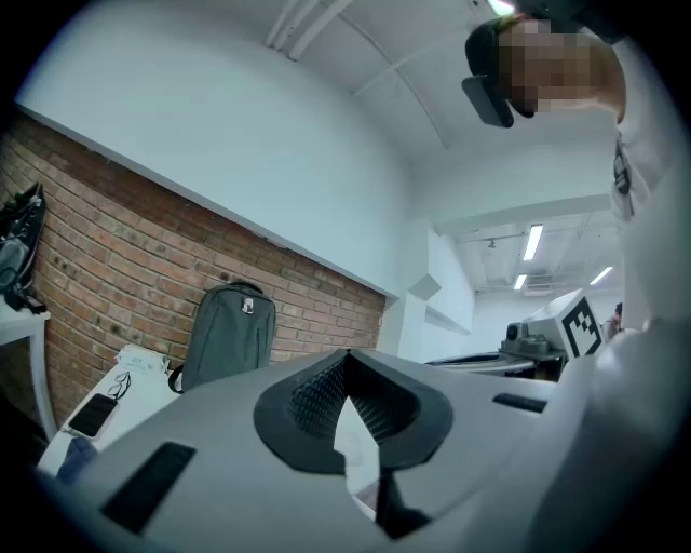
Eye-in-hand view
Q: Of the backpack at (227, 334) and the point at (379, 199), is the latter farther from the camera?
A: yes
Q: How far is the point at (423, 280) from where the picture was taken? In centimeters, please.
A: 122.0 centimeters
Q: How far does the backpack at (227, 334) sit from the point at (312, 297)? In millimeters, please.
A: 487 millimeters
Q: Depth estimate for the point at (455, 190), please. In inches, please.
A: 52.0 inches
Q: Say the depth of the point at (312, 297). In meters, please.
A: 0.890 meters
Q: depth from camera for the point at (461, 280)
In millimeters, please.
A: 3237 millimeters
